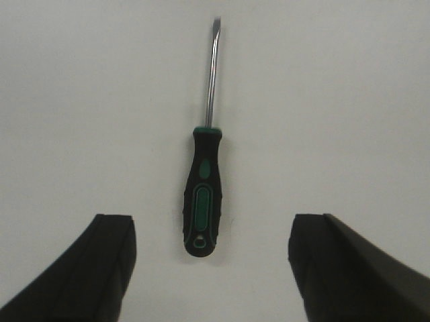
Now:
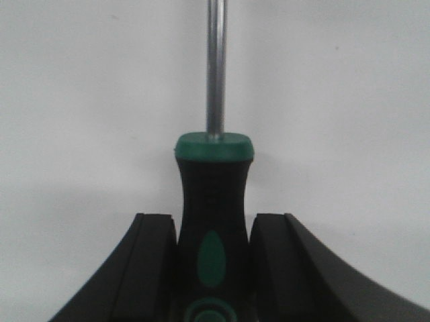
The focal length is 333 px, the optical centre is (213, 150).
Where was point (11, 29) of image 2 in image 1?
[79, 91]
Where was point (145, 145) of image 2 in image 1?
[147, 146]
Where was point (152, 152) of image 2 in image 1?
[150, 149]
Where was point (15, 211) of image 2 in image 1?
[65, 195]
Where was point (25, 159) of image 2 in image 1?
[77, 161]
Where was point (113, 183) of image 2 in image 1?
[127, 171]
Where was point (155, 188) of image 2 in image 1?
[152, 169]
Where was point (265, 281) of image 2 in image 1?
on the gripper
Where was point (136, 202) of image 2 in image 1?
[140, 180]
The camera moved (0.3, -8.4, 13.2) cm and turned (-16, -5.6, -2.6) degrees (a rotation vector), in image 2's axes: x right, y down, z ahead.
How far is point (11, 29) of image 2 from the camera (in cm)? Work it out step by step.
Same point in image 1: (79, 91)
Lens distortion: small
With the camera's turn undone = (79, 91) rotated by (16, 5.6, 2.6) degrees = (110, -15)
Disparity in x = 110 − 11 = 99 px
Pixels from centre = 110 − 213 = -103 px
Depth = (focal length × move right − pixels from centre × move ahead) ÷ disparity = (333 × 0.3 − (-103) × 13.2) ÷ 99 = (99.9 − (-1359.6)) ÷ 99 = 1459.5 ÷ 99 = 14.7 cm
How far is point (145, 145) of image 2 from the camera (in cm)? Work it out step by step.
Same point in image 1: (147, 146)
Lens distortion: small
With the camera's turn undone = (147, 146) rotated by (16, 5.6, 2.6) degrees = (181, 49)
Disparity in y = 49 − 145 = -96 px
Pixels from centre = 49 − 150 = -101 px
Depth = (focal length × move down − pixels from centre × move ahead) ÷ disparity = (333 × (-8.4) − (-101) × 13.2) ÷ (-96) = (-2797.2 − (-1333.2)) ÷ (-96) = -1464 ÷ (-96) = 15.2 cm
